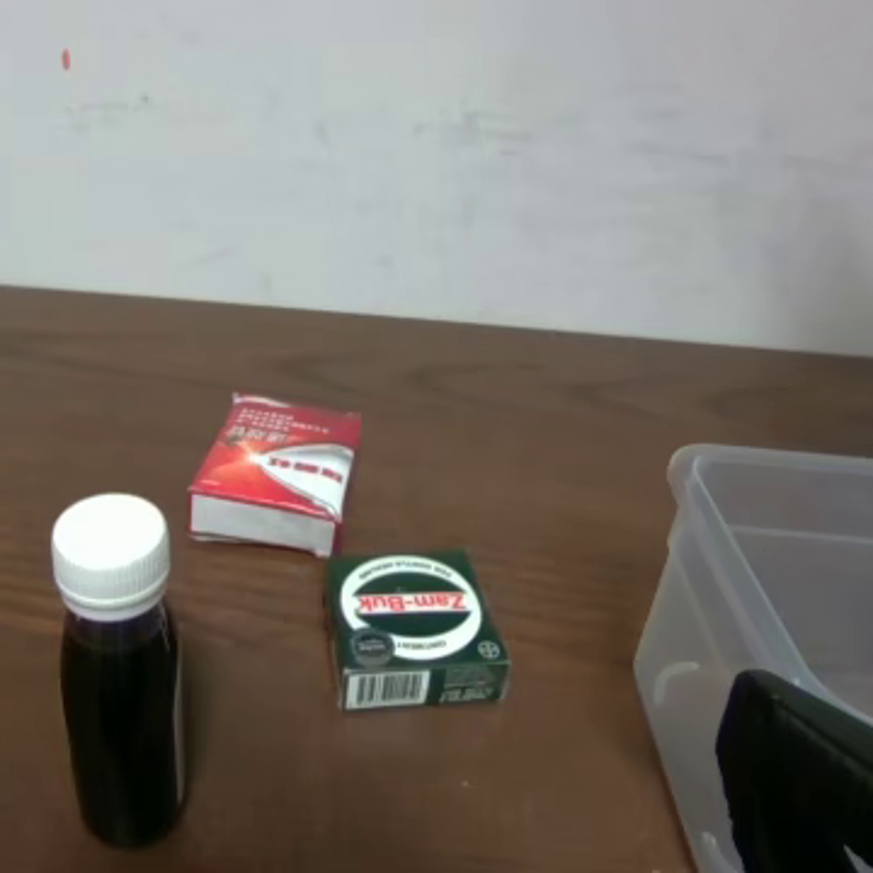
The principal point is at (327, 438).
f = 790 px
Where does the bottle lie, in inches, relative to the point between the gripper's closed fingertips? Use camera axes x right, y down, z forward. -2.1, 1.0, 4.4
